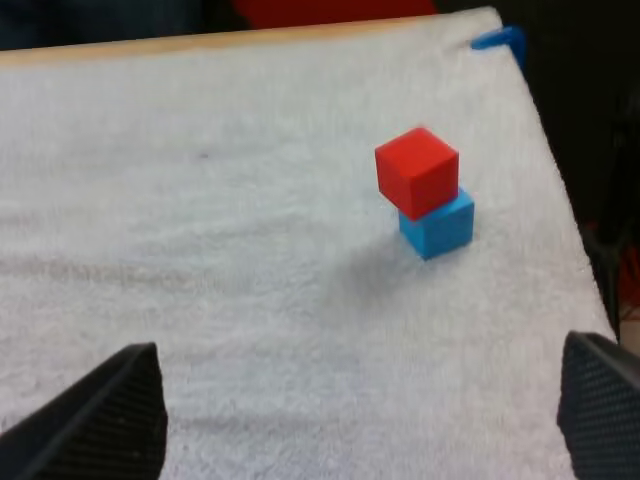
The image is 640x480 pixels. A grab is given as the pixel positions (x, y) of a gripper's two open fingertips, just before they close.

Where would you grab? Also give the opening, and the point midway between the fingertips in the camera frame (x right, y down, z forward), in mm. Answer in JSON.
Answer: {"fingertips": [[360, 189], [474, 188]], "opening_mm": 73, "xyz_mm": [57, -39, 392]}

